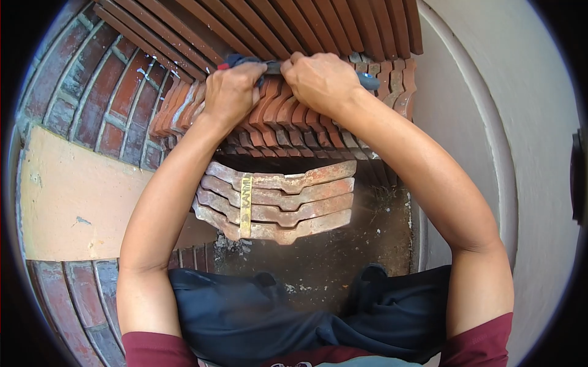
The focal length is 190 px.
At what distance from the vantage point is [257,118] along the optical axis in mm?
293

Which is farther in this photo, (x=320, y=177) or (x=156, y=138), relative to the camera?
(x=156, y=138)

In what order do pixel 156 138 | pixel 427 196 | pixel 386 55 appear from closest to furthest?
pixel 427 196, pixel 386 55, pixel 156 138

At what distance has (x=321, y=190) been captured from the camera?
0.250 meters

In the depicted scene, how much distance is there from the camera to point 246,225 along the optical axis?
24.4cm

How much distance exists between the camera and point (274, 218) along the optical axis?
247 mm

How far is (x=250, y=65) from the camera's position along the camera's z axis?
0.240m

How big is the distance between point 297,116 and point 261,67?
0.329 feet

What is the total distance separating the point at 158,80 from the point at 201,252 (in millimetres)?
478

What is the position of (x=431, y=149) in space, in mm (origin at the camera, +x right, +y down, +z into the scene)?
(139, -28, 158)

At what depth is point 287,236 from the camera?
9.48 inches

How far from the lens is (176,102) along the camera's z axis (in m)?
0.301

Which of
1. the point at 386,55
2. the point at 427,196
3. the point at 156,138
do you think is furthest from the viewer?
the point at 156,138

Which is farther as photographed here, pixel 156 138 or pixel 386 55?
pixel 156 138

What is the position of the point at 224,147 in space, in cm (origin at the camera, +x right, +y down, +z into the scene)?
(-13.8, -5.6, 33.6)

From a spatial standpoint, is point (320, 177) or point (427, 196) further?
point (320, 177)

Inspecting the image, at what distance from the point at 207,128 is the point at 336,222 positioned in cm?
21.6

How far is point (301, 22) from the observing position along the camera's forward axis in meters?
0.204

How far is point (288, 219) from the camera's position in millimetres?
245

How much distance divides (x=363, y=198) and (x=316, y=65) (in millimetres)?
429

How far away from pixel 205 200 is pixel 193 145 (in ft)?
0.281

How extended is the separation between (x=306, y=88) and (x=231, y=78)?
101 mm

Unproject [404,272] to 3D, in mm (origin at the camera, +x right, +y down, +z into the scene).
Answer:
(349, 312, 484)
